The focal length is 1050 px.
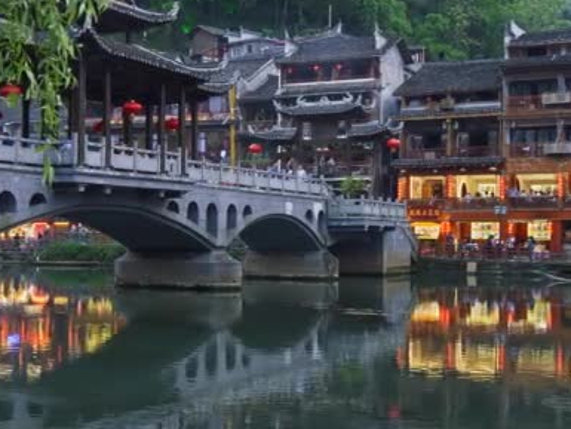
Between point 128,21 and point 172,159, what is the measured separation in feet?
19.9

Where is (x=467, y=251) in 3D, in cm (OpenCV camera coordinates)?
(1188, 242, 6947)

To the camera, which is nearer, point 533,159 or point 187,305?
point 187,305

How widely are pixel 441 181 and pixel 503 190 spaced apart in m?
5.01

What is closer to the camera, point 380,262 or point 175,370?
point 175,370

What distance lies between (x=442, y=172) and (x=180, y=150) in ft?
116

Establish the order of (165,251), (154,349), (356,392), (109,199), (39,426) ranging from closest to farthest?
(39,426) → (356,392) → (154,349) → (109,199) → (165,251)

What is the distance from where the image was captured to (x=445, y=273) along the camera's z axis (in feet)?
221

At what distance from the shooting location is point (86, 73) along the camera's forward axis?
41.3 meters

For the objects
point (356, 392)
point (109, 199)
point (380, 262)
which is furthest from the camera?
point (380, 262)

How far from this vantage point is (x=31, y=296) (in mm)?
49860

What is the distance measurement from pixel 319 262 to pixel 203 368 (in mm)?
33167

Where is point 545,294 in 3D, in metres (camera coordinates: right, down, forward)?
(13.05, 4.04, 53.85)

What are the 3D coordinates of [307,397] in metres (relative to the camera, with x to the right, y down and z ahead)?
(0.51, 4.16, 24.06)

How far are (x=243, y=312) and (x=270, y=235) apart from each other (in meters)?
17.4

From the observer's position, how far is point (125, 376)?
26.9m

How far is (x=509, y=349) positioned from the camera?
32775 mm

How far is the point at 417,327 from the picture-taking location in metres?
39.0

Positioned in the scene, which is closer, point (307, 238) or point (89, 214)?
point (89, 214)

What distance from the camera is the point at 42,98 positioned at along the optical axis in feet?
29.8

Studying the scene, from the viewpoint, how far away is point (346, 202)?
202 feet

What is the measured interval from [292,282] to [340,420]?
1586 inches

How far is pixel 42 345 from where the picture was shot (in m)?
32.2
